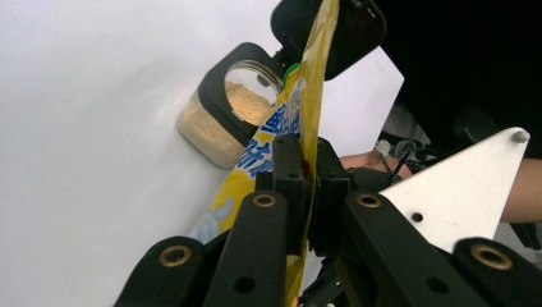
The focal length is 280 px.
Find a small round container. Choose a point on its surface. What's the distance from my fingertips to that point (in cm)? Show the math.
Where the fingertips would meet: at (295, 158), depth ≈ 11.2 cm
Small round container: at (228, 109), depth ≈ 19.9 cm
Forward = object depth − fingertip depth = 19.9 − 11.2 = 8.7 cm
Right of the fingertips ≈ -4.1 cm
Down from the fingertips ≈ -3.4 cm
Distance = √(forward² + right² + down²) = √(8.7² + (-4.1)² + (-3.4)²) = 10.2 cm
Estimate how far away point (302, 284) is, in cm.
29.1
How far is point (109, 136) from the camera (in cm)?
22.9
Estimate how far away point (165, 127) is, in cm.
25.5
